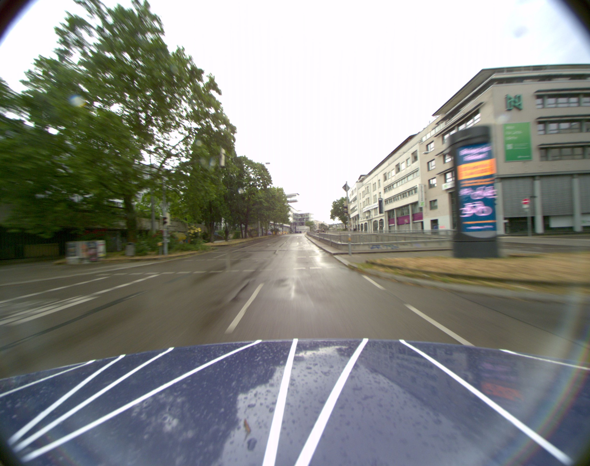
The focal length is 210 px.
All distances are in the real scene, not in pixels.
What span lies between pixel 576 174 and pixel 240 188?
4155cm

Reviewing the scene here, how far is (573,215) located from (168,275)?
131ft

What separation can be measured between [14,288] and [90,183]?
17.3 feet

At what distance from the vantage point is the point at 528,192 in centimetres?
2358

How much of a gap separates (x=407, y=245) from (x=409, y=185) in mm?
32800

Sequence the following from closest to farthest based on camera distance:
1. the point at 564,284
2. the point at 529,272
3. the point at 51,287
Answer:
the point at 564,284 → the point at 529,272 → the point at 51,287

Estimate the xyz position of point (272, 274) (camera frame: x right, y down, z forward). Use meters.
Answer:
(-0.97, 1.58, 8.48)

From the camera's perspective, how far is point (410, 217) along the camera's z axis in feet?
141

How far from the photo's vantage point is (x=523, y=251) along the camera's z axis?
1256 cm

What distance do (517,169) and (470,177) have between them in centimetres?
2477

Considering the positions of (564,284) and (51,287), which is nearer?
(564,284)

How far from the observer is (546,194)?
23541 mm

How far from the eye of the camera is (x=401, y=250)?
13741 mm

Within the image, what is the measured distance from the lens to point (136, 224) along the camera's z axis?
1848cm

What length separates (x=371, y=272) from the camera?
7.38 metres

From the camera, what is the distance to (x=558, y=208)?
76.9 feet

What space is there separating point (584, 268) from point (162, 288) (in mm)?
12631

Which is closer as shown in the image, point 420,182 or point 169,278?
point 169,278

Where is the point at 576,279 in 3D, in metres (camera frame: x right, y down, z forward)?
(6.75, 1.07, 4.99)

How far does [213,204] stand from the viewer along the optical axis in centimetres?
3395

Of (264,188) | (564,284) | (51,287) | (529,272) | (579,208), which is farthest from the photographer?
(264,188)

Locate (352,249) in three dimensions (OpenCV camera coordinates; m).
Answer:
(3.82, 0.95, 13.99)
